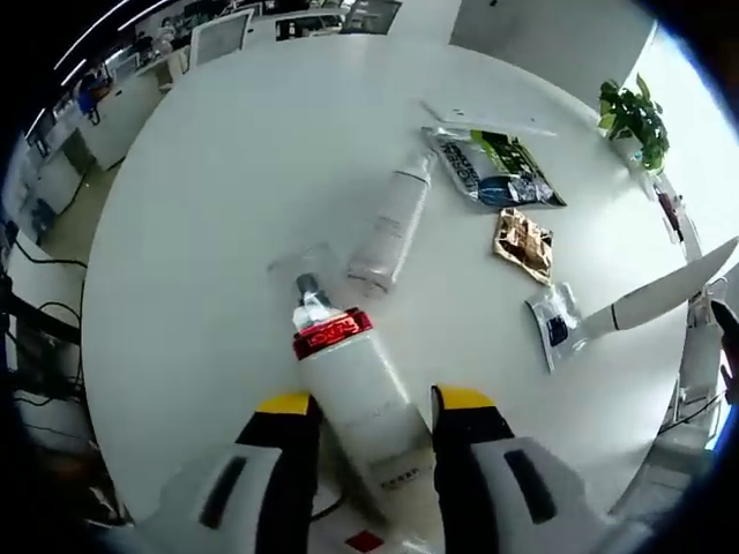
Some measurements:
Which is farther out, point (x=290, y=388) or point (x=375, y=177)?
Point (x=375, y=177) is further.
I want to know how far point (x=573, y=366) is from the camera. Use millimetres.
Roughly 141 mm.
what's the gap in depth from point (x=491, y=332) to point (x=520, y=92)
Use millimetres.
Depth difference is 238 mm.
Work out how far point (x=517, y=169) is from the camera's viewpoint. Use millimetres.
I'd estimate 219 mm.
